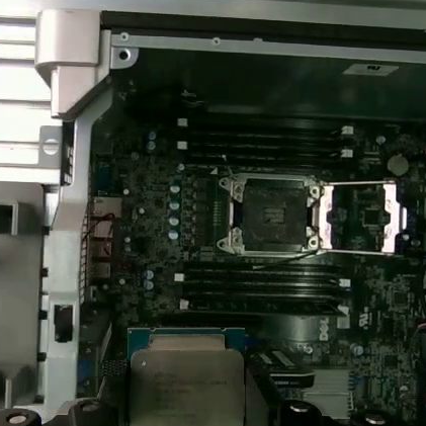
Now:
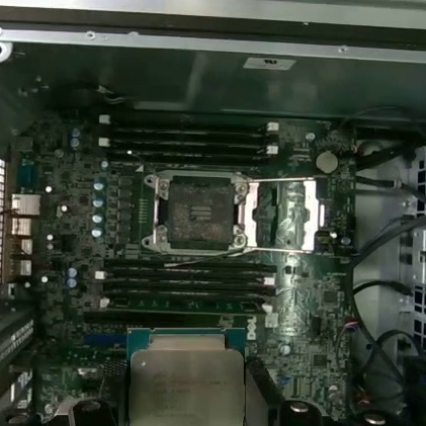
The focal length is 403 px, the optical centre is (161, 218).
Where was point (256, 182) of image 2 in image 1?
[331, 185]
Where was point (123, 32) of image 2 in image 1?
[248, 39]
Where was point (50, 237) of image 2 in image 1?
[127, 239]
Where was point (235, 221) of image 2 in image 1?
[308, 223]
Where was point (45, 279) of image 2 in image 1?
[122, 281]
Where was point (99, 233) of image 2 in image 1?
[176, 235]
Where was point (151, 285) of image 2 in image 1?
[225, 287]
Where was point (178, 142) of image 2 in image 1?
[252, 145]
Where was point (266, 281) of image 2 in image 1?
[342, 283]
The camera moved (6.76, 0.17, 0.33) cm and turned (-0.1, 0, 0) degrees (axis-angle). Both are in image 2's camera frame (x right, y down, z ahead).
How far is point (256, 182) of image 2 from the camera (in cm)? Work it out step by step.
In image 1: (331, 185)
Lens distortion: small
Corrected for the turn = (331, 185) rotated by (0.1, 0, 0) degrees = (331, 184)
Shift in x = 331 - 256 = 75 px
Pixels from centre = 331 - 161 = 170 px
Depth = (focal length * move right - pixels from centre * move ahead) / shift = (403 * 6.76 - 170 * 0.33) / 75 = (2724.28 - 56.1) / 75 = 2668.18 / 75 = 35.6 cm
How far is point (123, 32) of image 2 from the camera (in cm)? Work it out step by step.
In image 1: (248, 39)
Lens distortion: small
Corrected for the turn = (248, 39) rotated by (0.1, 0, 0) degrees = (248, 38)
Shift in x = 248 - 123 = 125 px
Pixels from centre = 248 - 161 = 87 px
Depth = (focal length * move right - pixels from centre * move ahead) / shift = (403 * 6.76 - 87 * 0.33) / 125 = (2724.28 - 28.71) / 125 = 2695.57 / 125 = 21.6 cm
